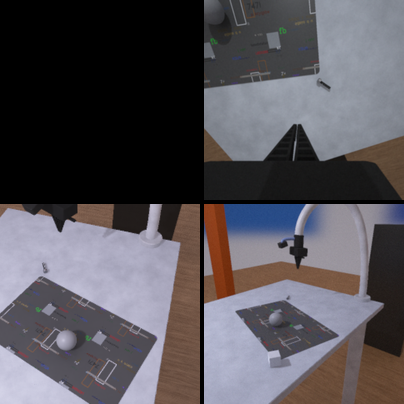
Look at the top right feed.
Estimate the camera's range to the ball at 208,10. The depth is 195 mm.
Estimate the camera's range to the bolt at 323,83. The depth is 281 mm.
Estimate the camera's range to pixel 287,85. The depth is 293 mm.
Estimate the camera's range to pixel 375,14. The depth is 239 mm.
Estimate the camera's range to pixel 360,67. The depth is 278 mm.
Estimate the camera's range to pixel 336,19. The depth is 242 mm.
